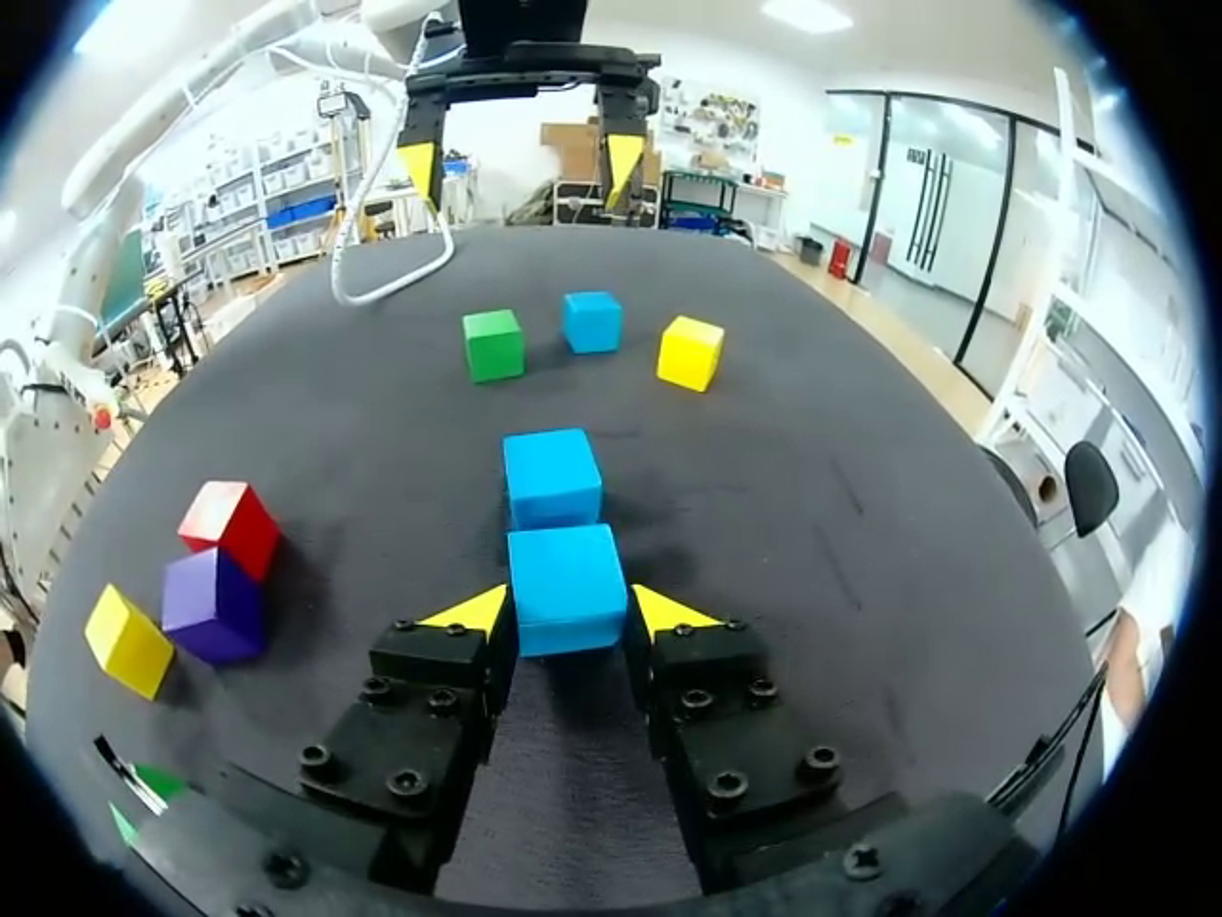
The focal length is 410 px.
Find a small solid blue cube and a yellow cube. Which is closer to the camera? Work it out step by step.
Small solid blue cube: pixel (566, 577), depth ≈ 10.4 cm
Yellow cube: pixel (690, 354), depth ≈ 21.6 cm
Depths: 10.4 < 21.6
Closer to the camera: small solid blue cube
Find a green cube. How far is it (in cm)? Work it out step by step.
Location: (493, 335)
Opposite edges: (467, 349), (524, 342)
Apparent span = √((524 - 467)² + (349 - 342)²) = 57 px
Physical span ≈ 3.1 cm
Depth = focal length × physical span / apparent span = 410 × 3.1 / 57 = 22.3 cm
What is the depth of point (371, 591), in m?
0.123
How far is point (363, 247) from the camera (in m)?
0.495
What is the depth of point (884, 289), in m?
3.268
